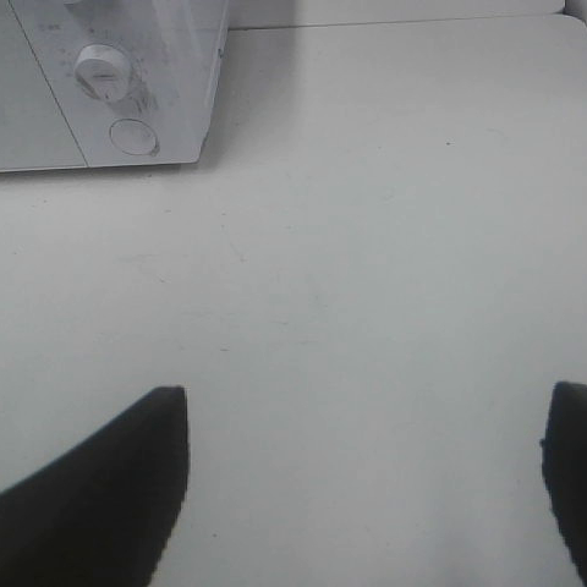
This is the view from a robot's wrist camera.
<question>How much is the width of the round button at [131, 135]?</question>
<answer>4 cm</answer>
